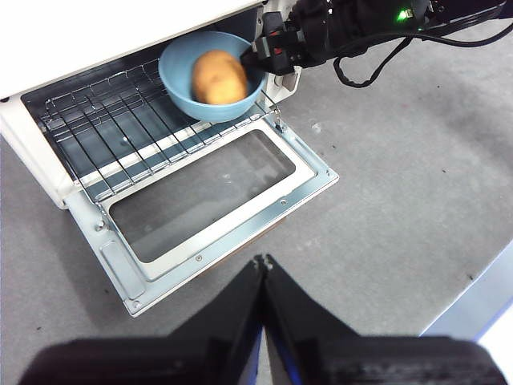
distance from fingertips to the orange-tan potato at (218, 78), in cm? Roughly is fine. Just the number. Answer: 35
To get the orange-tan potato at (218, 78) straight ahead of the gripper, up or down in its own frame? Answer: up
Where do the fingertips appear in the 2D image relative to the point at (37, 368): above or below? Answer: above
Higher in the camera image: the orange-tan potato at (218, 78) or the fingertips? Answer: the orange-tan potato at (218, 78)
